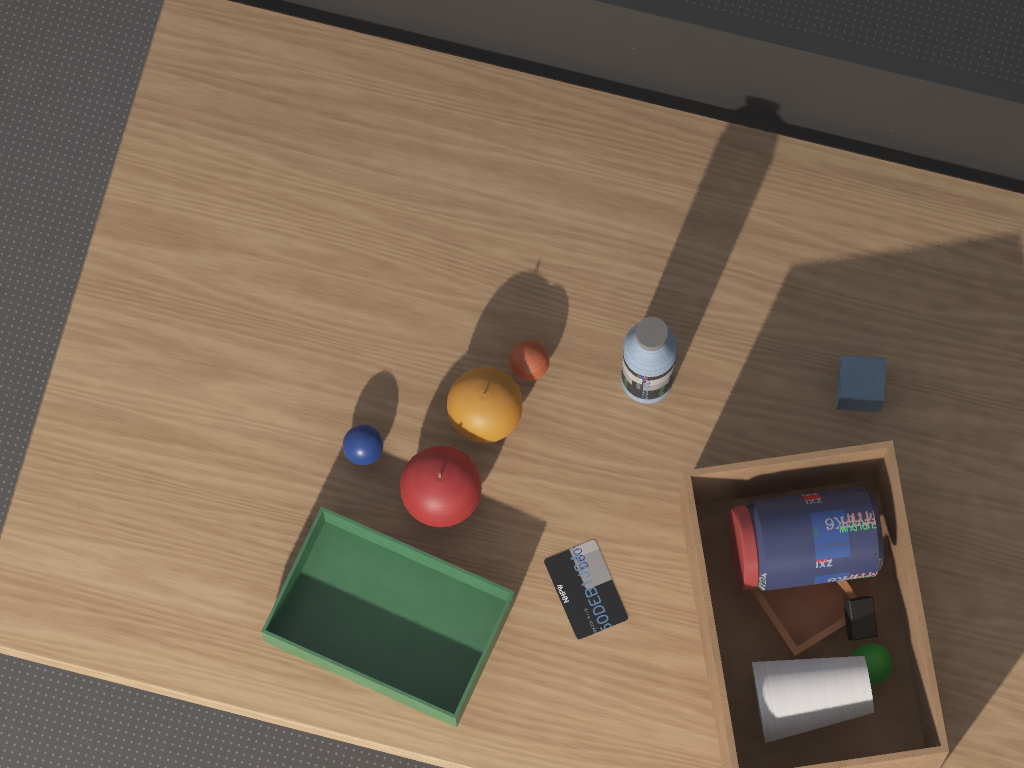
Checking: how far is the jar at column 806, row 539 from my camera right now? (in meters)
3.58 m

In this photo, does the cup at column 810, row 694 lie less than 7 m from the point the shot was taken from? (Y/N)
Y

Pixel column 944, row 737 is less than 2 m from camera, true? (Y/N)
N

If I'm looking through this camera, how far away is the ball at column 529, row 360? (in meters)
3.71 m

which is nearer, pixel column 139, row 28 or pixel column 287, row 166
pixel column 287, row 166

